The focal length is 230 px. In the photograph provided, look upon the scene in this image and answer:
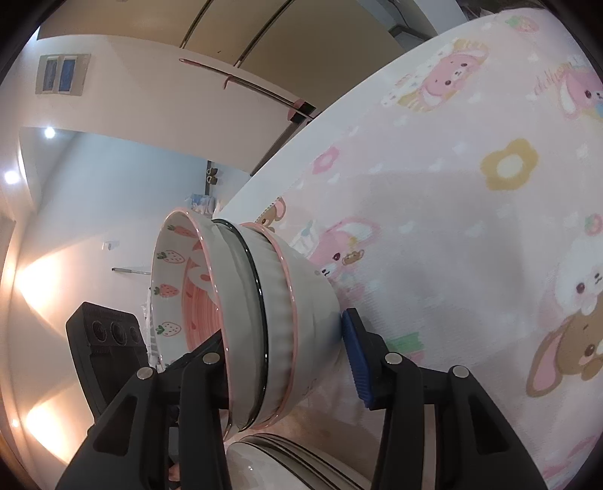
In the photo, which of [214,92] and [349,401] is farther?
[214,92]

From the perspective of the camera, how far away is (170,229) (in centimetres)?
12.5

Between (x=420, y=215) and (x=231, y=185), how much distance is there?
8.250 feet

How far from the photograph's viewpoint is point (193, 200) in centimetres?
267.1

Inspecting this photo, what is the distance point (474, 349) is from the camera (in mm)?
80

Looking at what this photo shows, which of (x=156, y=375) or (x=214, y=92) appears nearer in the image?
(x=156, y=375)

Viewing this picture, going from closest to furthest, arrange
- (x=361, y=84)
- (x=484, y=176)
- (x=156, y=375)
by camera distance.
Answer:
(x=156, y=375)
(x=484, y=176)
(x=361, y=84)

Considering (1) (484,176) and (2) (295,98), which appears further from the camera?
(2) (295,98)

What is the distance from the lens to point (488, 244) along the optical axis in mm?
83

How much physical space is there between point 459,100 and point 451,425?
0.532ft

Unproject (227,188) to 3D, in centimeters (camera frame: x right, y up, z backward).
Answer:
(-83.5, 74.6, -245.5)

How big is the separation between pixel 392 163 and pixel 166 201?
302.2cm

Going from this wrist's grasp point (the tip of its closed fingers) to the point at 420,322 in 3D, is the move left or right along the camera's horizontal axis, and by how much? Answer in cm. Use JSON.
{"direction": "right", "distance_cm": 6.1}

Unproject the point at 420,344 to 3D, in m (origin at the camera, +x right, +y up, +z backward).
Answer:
(0.062, -0.047, -0.103)

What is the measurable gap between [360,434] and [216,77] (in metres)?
1.567

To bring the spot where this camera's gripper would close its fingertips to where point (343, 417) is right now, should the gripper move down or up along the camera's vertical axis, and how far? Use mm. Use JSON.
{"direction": "down", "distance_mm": 74}

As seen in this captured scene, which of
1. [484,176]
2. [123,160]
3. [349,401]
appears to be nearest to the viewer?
[484,176]

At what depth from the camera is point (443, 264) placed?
3.98 inches

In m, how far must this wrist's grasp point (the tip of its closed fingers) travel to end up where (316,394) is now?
0.070

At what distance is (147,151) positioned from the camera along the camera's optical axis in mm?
2499

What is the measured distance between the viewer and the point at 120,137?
1.140m

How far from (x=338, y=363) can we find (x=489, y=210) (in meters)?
0.128

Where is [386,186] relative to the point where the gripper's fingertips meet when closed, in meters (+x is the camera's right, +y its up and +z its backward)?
(0.052, 0.078, -0.004)

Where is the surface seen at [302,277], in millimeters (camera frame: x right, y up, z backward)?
(1, -10, -102)

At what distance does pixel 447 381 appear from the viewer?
2.43 inches

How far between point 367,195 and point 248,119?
155.4cm

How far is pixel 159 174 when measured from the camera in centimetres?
254.8
